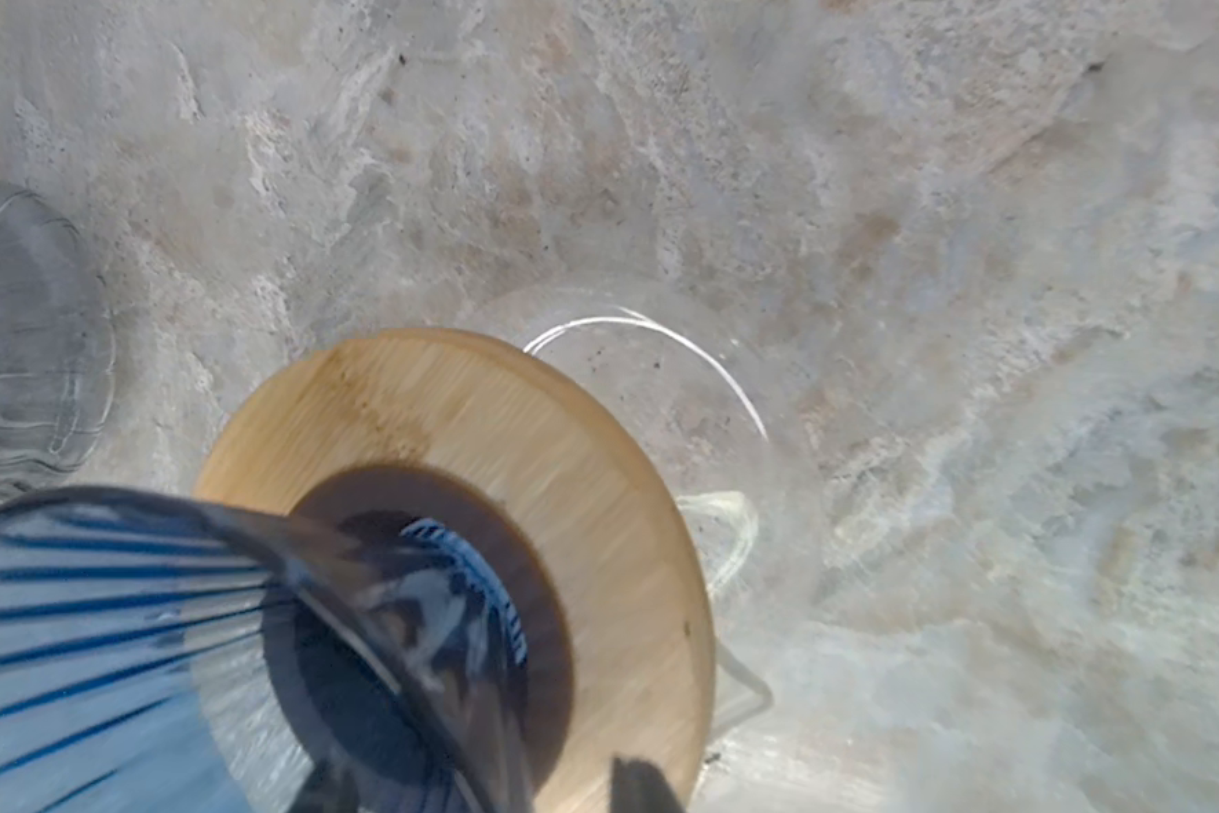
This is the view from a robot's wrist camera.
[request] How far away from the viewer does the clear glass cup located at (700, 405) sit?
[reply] About 25.7 cm
